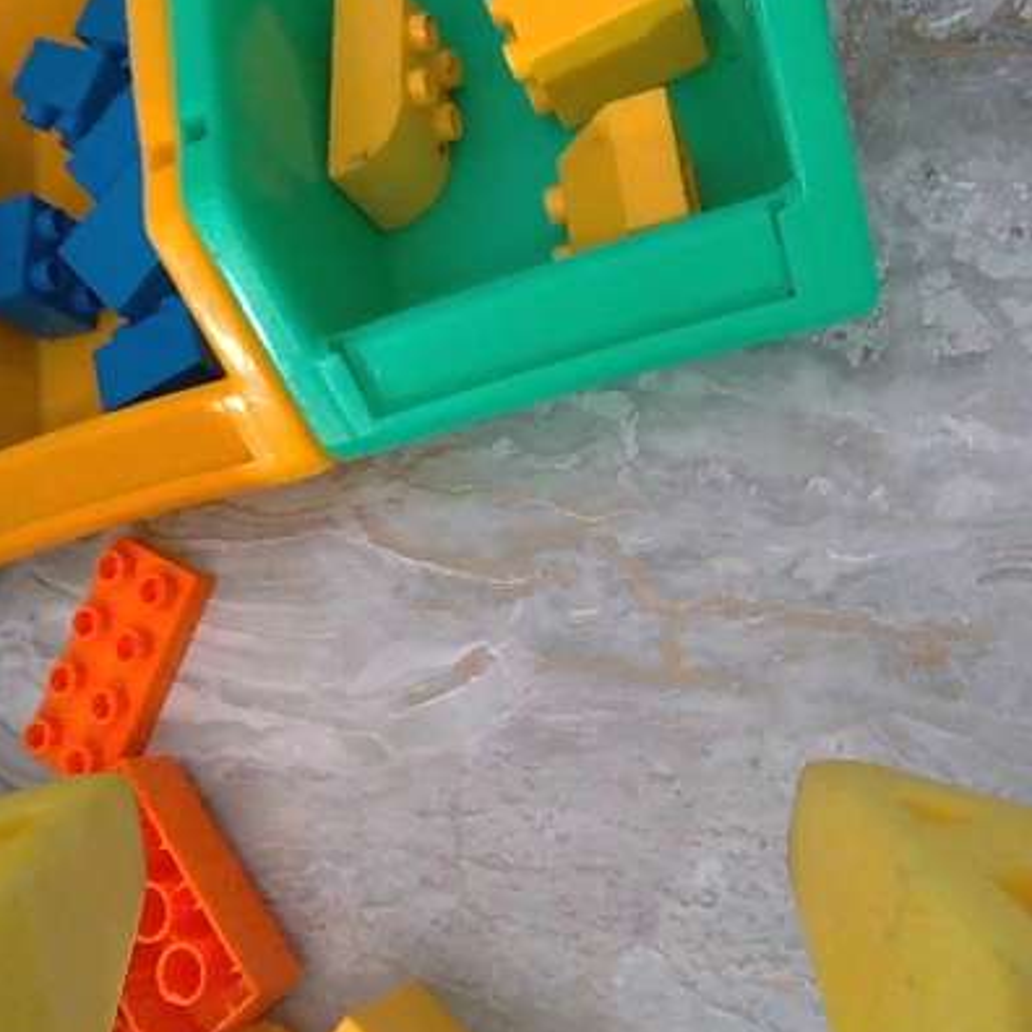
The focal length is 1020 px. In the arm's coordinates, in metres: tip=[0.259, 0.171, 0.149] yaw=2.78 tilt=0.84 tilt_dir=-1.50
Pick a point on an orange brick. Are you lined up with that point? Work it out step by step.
Orange brick: at (178, 942)
Spot straight below the gripper: (744, 776)
Offset right in the image ≈ -0.125 m
Offset up in the image ≈ -0.034 m
Image right, in the arm's axes = (cos(yaw), sin(yaw)) = (cos(2.78), sin(2.78)) = (-0.935, 0.354)
Image up, in the arm's axes = (-sin(yaw), cos(yaw)) = (-0.354, -0.935)
Move = offset right × image right + offset up × image up = -0.125 × (-0.935, 0.354) + (-0.034) × (-0.354, -0.935) = (0.129, -0.012) m
New position = tip + move = (0.259, 0.171) + (0.129, -0.012) = (0.388, 0.159) m
Length of the move = √(0.129² + (-0.012)²) = 0.130 m
Lined up (within 0.02 m)? 0.130 ≥ 0.02, so no
